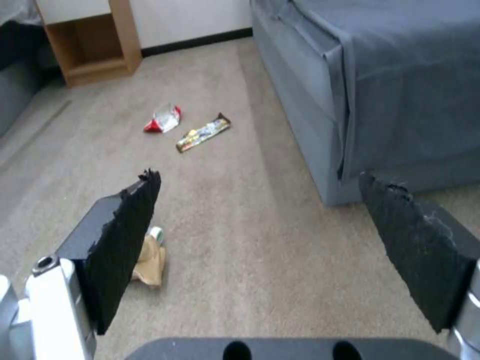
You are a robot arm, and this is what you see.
[request] How long is the packet at [162, 119], measured along its longest visible side? I need it in cm.
[reply] 15.9
[request] How far do you reckon the packet at [162, 119] is from the paper bag at [149, 261]? I need it in cm.
[reply] 57.6
[request] Quick one: depth of the packet at [162, 119]? I need it in cm.
[reply] 96.6
